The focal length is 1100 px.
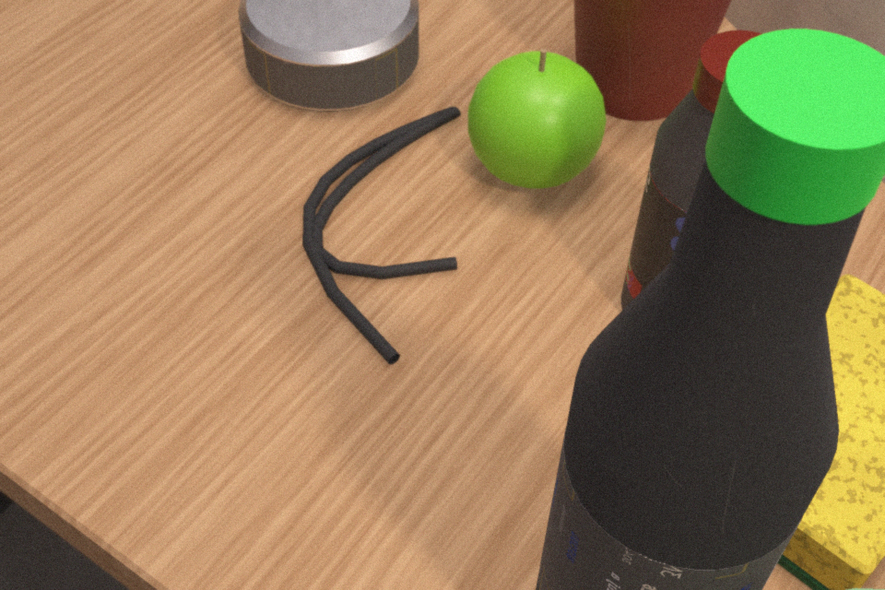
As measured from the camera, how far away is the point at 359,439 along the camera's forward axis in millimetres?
405

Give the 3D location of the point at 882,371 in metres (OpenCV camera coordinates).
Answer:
(0.157, 0.027, 0.392)

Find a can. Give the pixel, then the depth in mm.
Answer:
(330, 50), 492 mm

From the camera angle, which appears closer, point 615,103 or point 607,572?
point 607,572

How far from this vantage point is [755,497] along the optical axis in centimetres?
23.0

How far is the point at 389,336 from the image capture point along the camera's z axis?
1.427ft

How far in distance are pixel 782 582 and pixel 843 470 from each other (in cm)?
4.3

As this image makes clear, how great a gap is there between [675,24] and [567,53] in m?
0.09

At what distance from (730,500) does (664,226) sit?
6.88 inches

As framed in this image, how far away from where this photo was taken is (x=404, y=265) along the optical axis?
45.1 cm

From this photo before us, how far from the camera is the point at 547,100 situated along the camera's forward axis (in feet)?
1.47

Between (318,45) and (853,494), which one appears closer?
(853,494)

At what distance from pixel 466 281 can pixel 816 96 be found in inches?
11.09

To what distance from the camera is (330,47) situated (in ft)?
1.62

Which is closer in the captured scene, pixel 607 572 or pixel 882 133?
pixel 882 133

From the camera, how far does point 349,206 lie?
0.48m

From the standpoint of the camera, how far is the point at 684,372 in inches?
8.58

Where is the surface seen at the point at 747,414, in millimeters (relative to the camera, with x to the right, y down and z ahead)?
(60, 24, 218)
